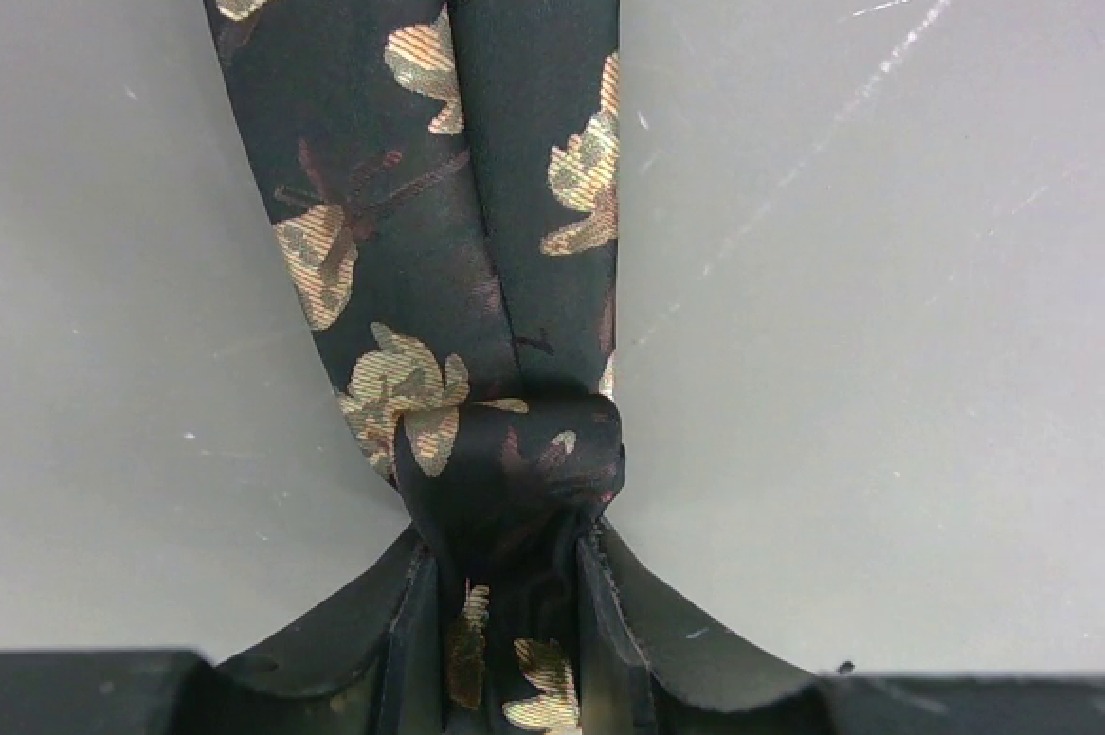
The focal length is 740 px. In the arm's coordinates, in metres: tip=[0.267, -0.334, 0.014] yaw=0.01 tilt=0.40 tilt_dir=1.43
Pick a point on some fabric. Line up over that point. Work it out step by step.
Fabric: pixel (425, 112)
Going straight down, the gripper lands at: (512, 522)
Offset right in the image ≈ -0.011 m
Offset up in the image ≈ 0.078 m
Image right, in the arm's axes = (cos(yaw), sin(yaw)) = (cos(0.01), sin(0.01)) = (1.000, 0.010)
Image up, in the arm's axes = (-sin(yaw), cos(yaw)) = (-0.010, 1.000)
Move = offset right × image right + offset up × image up = -0.011 × (1.000, 0.010) + 0.078 × (-0.010, 1.000) = (-0.012, 0.078) m
Target = tip + move = (0.267, -0.334) + (-0.012, 0.078) = (0.255, -0.256) m
Distance to move = √((-0.012)² + 0.078²) = 0.079 m
Lined up before the move (within 0.02 m)? 0.079 ≥ 0.02, so no
